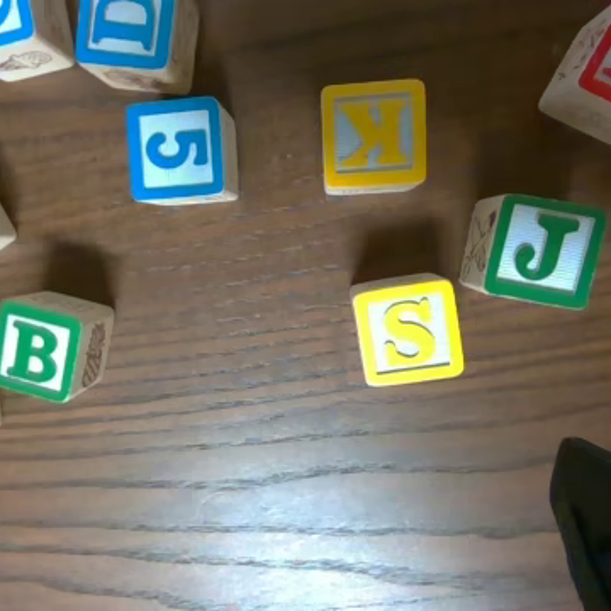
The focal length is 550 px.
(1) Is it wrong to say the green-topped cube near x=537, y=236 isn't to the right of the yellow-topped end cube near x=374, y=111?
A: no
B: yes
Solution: B: yes
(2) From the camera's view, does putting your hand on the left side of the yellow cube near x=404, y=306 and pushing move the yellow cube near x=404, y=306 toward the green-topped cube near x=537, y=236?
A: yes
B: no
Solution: A: yes
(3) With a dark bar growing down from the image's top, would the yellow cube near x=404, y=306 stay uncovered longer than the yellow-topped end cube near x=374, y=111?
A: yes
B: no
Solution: A: yes
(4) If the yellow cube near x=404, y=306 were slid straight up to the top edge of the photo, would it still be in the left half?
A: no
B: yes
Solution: A: no
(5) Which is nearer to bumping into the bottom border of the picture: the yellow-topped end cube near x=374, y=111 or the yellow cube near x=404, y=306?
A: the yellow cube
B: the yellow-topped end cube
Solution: A: the yellow cube
